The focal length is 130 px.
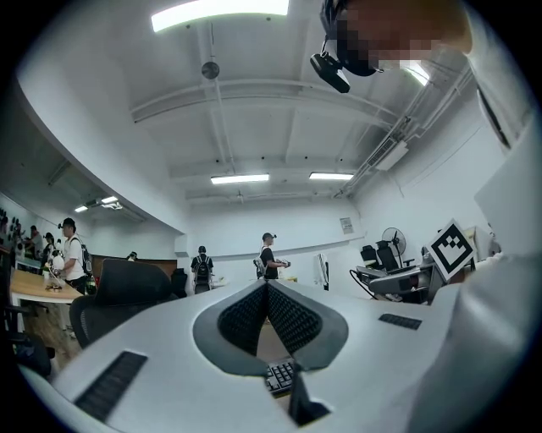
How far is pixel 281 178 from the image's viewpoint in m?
3.62

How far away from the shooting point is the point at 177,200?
9.940ft

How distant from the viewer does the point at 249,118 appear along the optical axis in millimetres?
2005

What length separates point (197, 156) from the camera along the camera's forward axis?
2560mm

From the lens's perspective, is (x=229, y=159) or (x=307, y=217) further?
(x=307, y=217)

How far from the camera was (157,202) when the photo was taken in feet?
7.29

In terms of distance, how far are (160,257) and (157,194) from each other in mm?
2237

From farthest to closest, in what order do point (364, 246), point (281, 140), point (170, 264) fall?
point (364, 246), point (170, 264), point (281, 140)

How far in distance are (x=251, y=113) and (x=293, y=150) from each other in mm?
1303

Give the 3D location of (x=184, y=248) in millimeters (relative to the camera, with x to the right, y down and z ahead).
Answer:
(-2413, 914, 3194)

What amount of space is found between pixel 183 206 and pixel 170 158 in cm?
144.3

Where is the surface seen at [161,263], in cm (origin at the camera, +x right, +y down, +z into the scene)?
(-333.6, 147.0, 313.3)

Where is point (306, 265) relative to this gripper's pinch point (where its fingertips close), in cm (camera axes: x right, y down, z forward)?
(109.8, 141.0, 347.8)

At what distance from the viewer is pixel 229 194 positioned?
376.4 cm

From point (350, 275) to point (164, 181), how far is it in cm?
356.8

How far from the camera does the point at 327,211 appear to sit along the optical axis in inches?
166.59

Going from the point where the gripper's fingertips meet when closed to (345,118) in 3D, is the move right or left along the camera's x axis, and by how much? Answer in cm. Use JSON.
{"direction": "right", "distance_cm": 159.9}

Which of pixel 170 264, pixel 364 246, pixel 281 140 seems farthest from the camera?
pixel 364 246

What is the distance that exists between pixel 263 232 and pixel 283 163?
2037 millimetres

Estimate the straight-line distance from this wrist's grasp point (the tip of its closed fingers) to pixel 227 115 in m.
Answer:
2.67

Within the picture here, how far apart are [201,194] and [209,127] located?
6.876 ft

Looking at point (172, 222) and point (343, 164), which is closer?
point (172, 222)

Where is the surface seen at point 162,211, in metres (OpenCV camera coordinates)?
(-2.382, -0.098, 2.364)

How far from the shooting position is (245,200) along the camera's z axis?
403.5 centimetres

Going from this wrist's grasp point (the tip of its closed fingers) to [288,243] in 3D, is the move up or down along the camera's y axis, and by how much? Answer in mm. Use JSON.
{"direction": "down", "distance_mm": 780}

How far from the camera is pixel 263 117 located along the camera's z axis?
2.03 meters

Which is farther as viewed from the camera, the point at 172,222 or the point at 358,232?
the point at 358,232
